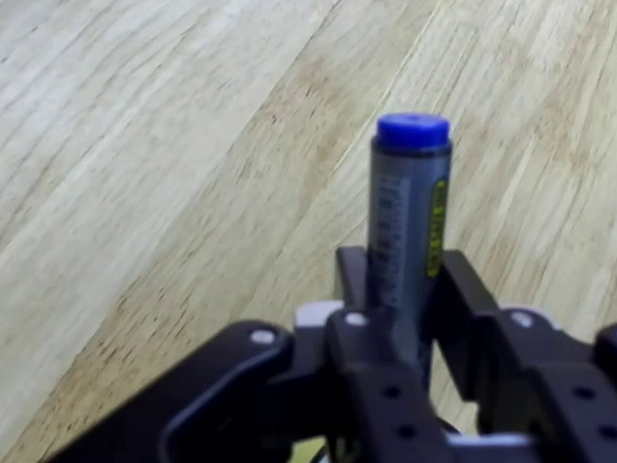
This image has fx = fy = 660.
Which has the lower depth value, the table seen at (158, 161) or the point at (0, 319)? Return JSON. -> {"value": "point at (0, 319)"}
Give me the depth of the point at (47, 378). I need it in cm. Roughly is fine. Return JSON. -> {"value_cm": 27}
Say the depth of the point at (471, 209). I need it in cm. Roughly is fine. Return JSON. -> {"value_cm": 40}
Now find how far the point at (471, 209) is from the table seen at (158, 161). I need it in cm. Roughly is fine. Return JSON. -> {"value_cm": 19}
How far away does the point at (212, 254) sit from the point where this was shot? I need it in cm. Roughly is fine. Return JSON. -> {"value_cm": 31}
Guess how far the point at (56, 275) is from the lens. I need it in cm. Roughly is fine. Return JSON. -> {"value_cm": 28}
